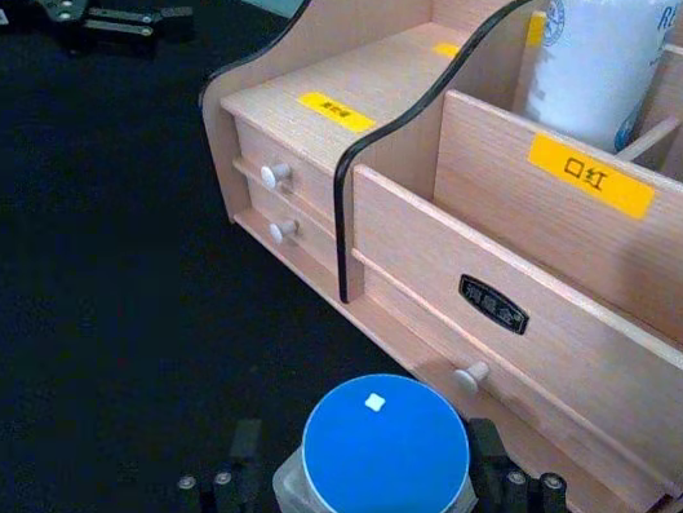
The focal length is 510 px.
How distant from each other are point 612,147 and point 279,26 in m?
0.499

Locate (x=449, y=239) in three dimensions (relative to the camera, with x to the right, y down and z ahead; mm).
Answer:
(40, -6, 190)

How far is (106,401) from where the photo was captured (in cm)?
24.1

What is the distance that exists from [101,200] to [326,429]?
273 mm

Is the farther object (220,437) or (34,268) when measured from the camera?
(34,268)

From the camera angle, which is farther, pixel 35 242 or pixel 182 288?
pixel 35 242

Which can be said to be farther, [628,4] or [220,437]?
[220,437]

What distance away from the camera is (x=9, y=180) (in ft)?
1.256

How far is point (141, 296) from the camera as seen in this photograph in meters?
0.291

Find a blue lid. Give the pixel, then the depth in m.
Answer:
(385, 454), 0.159 m

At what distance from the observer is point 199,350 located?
10.27 inches

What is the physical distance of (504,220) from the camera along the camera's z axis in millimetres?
241

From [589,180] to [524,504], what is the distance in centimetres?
12.6

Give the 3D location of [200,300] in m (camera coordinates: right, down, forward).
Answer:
(-0.080, 0.025, 0.287)

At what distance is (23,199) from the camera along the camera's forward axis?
0.364 meters

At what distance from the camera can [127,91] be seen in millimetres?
489

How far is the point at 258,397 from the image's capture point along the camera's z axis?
0.785 ft

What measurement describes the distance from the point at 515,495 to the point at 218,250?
0.771 ft
